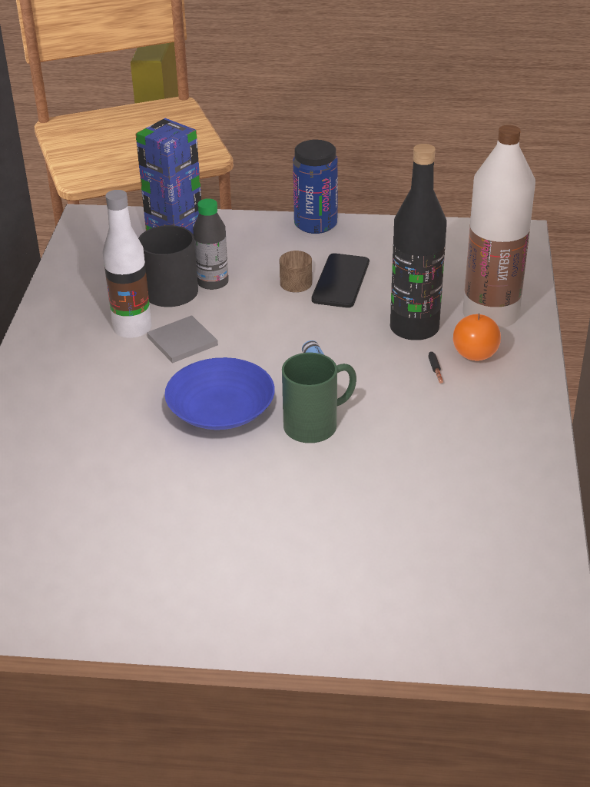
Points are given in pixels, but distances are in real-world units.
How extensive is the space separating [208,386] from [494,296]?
0.45m

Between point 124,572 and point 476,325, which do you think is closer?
point 124,572

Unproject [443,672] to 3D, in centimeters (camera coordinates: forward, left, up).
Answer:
(137.2, -16.6, -31.2)

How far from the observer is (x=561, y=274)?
11.309 ft

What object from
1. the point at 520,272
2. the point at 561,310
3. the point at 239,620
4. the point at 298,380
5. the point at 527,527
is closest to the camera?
the point at 239,620

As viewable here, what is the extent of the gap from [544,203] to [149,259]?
7.030 feet

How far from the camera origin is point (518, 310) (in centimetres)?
188.7

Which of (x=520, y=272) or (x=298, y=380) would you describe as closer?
(x=298, y=380)

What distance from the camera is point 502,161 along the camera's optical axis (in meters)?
1.73

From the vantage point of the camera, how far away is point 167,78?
3379 mm

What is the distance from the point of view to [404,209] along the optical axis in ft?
5.74

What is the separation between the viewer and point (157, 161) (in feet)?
6.44

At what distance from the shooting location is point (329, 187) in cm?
204.9

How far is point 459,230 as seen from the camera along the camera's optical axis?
6.904 ft

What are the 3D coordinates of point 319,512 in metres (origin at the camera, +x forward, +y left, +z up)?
(1.574, -0.031, -0.152)

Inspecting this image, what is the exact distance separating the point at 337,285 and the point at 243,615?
691 mm

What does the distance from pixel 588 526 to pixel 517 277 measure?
557mm

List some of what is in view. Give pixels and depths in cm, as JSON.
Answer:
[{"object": "mug", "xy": [170, 269], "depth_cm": 189.5}, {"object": "tile", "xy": [182, 339], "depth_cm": 185.4}]
